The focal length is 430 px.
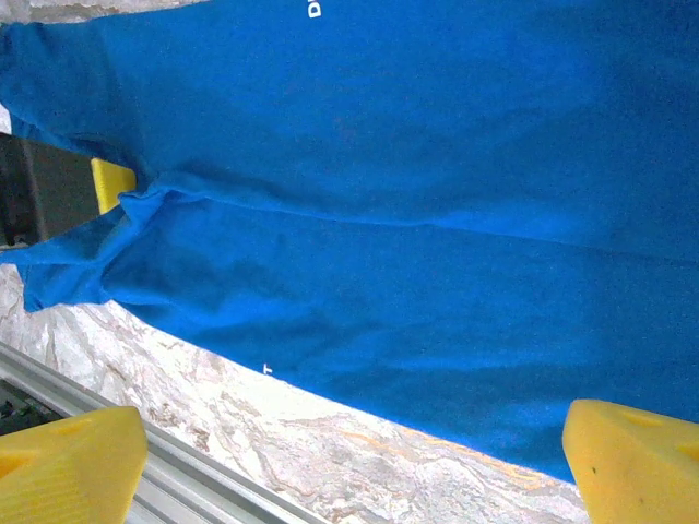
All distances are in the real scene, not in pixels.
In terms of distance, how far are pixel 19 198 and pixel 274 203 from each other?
0.143 meters

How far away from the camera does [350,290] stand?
22.8cm

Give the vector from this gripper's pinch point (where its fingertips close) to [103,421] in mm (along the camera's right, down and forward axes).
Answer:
(-49, -5, -12)

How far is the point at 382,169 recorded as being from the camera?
8.32 inches

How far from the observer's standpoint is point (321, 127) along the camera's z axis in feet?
0.741

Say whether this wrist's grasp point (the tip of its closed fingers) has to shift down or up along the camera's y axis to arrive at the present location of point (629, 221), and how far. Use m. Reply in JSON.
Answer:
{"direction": "up", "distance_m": 0.051}

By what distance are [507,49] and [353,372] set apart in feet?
0.565

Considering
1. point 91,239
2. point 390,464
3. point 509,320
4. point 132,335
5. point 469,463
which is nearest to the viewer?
point 509,320

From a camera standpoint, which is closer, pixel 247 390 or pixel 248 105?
pixel 248 105

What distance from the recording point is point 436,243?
0.202 metres

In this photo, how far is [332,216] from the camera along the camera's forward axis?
0.229m

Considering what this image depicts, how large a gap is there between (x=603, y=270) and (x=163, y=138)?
273mm

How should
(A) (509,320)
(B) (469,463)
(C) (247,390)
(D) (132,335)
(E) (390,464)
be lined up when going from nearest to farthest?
1. (A) (509,320)
2. (B) (469,463)
3. (E) (390,464)
4. (C) (247,390)
5. (D) (132,335)

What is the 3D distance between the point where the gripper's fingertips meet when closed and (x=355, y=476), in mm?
179

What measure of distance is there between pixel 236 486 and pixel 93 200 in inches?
8.57

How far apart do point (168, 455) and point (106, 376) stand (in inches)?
3.70

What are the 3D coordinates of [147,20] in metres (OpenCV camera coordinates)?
(-0.137, -0.164, 0.285)

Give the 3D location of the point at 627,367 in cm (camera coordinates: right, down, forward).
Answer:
(11.0, 4.2, 16.8)

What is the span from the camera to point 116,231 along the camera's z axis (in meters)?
0.296

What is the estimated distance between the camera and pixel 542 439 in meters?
0.186

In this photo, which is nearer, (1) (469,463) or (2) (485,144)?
(2) (485,144)

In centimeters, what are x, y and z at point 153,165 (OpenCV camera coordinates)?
(-13.7, -6.8, 29.4)

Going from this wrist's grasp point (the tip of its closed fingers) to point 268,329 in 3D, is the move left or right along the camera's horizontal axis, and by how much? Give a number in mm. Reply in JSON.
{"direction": "left", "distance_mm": 52}

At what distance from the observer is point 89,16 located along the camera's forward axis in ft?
1.064

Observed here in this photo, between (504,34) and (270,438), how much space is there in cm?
26.3

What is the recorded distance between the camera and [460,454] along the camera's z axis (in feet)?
0.699

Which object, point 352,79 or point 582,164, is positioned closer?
point 582,164
